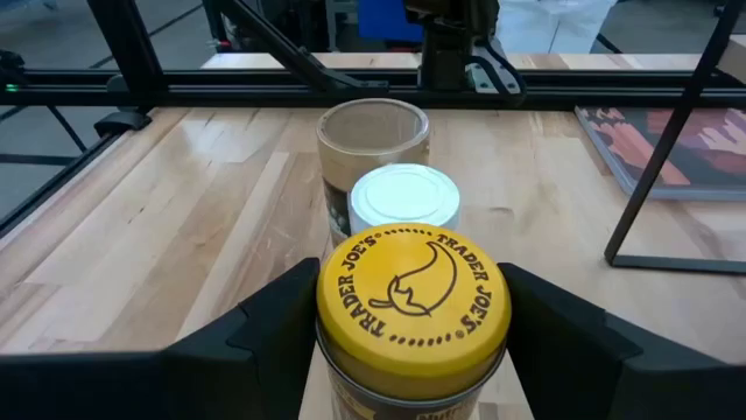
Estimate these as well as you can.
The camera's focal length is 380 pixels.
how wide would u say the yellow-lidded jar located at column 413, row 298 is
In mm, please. 44 mm
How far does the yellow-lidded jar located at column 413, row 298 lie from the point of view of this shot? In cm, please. 8.8 cm
